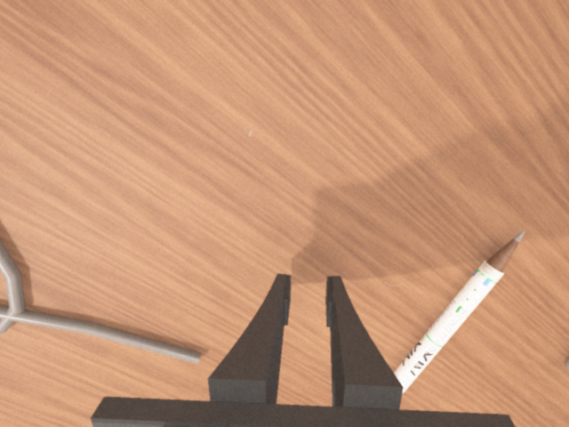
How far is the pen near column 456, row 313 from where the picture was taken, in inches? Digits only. 5.7
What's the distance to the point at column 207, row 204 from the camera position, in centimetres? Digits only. 12.7
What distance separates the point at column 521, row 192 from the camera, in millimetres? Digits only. 133
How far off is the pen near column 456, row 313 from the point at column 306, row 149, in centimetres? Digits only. 9.6
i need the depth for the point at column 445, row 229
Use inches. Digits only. 5.4
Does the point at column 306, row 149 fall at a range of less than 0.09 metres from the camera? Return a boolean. false
